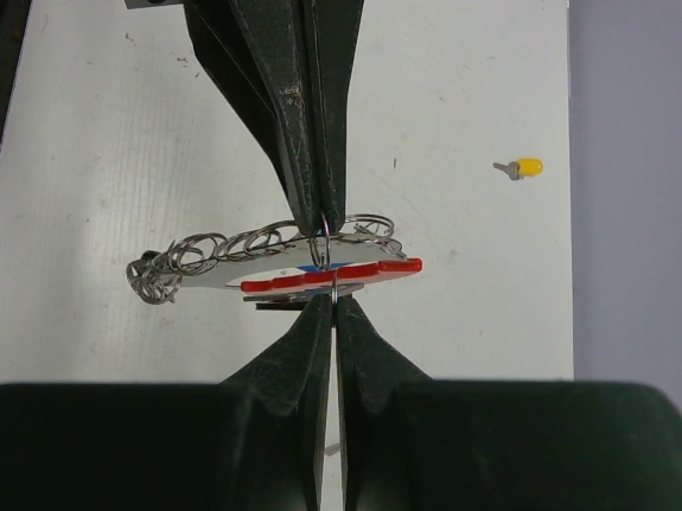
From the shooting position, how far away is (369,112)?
502 mm

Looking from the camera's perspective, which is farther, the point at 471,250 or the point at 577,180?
the point at 577,180

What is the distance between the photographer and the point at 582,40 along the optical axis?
750 mm

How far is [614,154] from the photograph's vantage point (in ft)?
2.23

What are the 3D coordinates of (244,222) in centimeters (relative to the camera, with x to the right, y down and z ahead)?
(-8.3, -2.9, 40.5)

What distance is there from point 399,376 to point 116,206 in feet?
1.07

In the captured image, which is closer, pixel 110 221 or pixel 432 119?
pixel 110 221

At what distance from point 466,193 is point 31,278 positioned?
0.46m

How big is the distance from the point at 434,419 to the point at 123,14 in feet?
1.41

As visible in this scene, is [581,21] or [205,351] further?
[581,21]

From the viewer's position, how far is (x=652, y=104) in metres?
0.65

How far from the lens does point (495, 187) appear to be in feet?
2.00

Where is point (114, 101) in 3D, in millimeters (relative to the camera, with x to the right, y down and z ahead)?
(-175, -119, 356)

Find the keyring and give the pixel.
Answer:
[322,273]

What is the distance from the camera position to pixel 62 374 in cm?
31.9

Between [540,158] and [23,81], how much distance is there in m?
0.62

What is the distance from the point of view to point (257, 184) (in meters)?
0.42

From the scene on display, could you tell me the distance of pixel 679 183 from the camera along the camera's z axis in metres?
0.60
